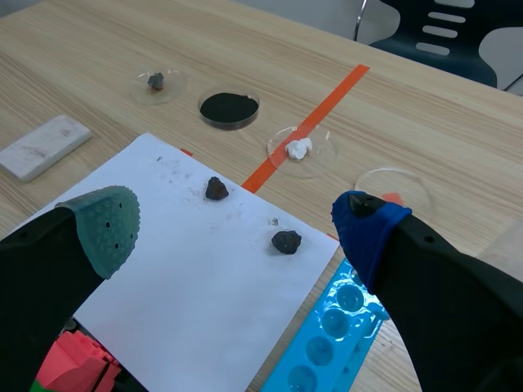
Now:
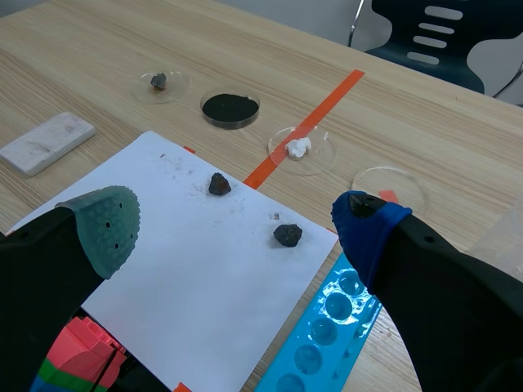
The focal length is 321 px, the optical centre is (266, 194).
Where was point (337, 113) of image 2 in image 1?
[340, 111]
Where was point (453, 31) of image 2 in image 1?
[464, 20]
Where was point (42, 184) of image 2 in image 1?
[37, 190]
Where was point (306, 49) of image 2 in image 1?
[308, 44]
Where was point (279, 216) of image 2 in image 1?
[277, 222]
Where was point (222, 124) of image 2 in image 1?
[221, 125]
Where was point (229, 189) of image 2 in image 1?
[226, 194]
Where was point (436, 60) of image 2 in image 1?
[447, 51]
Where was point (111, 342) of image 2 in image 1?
[103, 356]
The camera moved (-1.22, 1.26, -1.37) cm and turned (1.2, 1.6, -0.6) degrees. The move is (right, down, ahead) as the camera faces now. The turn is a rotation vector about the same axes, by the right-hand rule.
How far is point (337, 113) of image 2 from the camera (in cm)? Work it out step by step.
Same point in image 1: (340, 111)
Lens distortion: small
With the camera's turn undone = (340, 111) rotated by (-1.2, -1.6, 0.6) degrees = (331, 119)
Parallax in x = 331 - 337 = -6 px, too small to triangulate
Depth ≈ 49.1 cm
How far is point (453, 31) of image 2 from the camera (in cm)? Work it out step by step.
Same point in image 1: (464, 20)
Lens distortion: small
With the camera's turn undone = (464, 20) rotated by (-1.2, -1.6, 0.6) degrees = (451, 33)
Parallax in x = 451 - 453 = -2 px, too small to triangulate
Depth ≈ 103.5 cm
